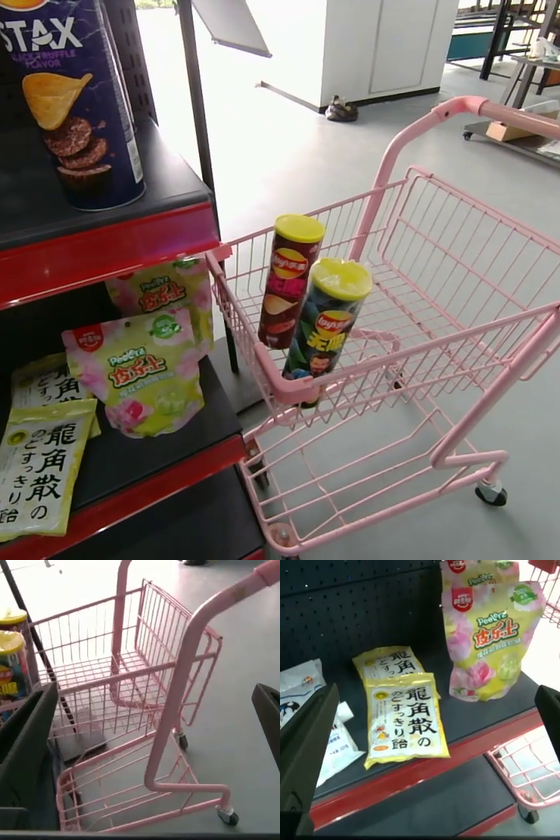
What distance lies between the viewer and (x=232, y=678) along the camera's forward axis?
1.62 metres

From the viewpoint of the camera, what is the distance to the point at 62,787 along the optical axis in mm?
1005

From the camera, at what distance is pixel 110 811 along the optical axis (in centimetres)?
103.9

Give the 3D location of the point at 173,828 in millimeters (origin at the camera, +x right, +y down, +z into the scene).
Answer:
(130, 501, 994)

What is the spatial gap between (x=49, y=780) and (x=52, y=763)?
7.5 centimetres

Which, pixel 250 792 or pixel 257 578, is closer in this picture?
pixel 257 578

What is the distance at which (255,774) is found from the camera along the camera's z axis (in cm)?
115.5

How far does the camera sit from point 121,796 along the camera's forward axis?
1.09 metres

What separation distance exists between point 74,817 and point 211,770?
0.64 m

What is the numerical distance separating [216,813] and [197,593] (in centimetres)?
237.7

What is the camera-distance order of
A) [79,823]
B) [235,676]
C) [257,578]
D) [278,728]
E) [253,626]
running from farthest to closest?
1. [253,626]
2. [235,676]
3. [79,823]
4. [257,578]
5. [278,728]

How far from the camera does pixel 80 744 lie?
1.28 m

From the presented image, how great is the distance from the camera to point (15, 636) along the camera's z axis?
1.366ft

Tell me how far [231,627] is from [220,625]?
0.291ft

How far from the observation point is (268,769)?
1166 mm

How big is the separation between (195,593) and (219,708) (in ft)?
5.96

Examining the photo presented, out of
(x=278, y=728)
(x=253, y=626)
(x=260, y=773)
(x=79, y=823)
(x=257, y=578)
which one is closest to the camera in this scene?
(x=278, y=728)

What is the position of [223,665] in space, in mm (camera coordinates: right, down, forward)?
(551, -231, 1721)

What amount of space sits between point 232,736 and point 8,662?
114.9cm

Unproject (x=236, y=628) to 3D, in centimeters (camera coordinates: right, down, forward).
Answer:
(78.3, -58.9, 210.4)

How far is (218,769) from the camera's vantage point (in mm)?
1184

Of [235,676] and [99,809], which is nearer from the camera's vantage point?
[99,809]

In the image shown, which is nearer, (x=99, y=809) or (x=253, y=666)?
(x=99, y=809)
